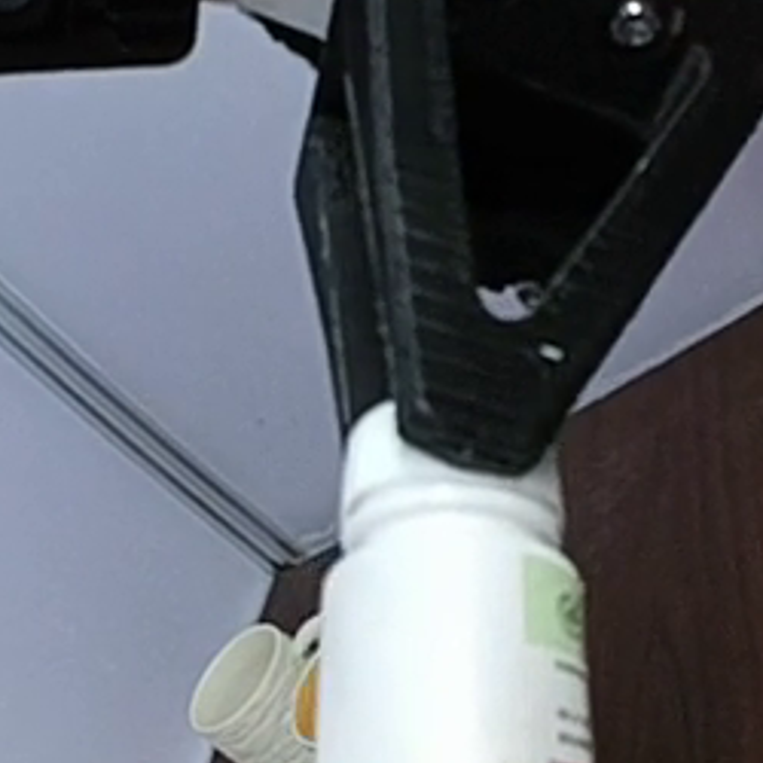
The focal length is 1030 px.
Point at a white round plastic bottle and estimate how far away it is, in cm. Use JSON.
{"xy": [453, 758], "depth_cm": 9.1}
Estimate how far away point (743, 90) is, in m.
0.130
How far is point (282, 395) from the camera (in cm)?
90.7
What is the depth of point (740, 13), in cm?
13.1
